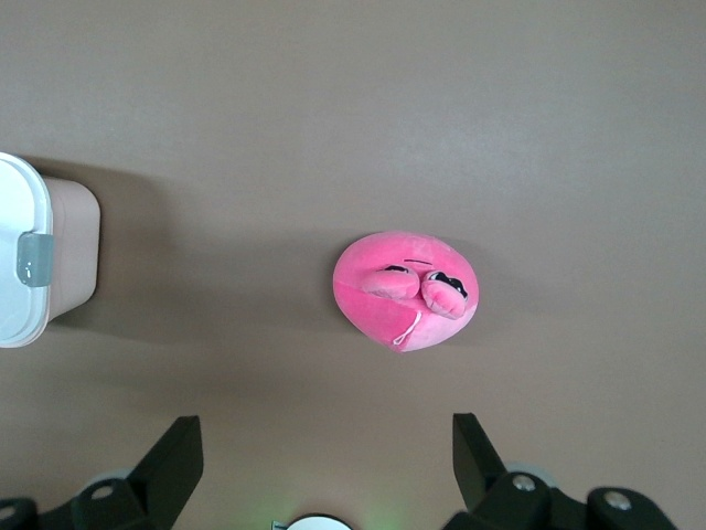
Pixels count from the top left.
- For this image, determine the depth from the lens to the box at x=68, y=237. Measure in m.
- about 0.548m
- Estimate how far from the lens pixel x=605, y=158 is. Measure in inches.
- about 22.8in
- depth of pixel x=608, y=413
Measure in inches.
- about 25.3in
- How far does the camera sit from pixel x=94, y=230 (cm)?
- about 61.4cm
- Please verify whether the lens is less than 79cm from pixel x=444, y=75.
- yep
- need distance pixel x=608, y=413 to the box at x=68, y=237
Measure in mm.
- about 804mm
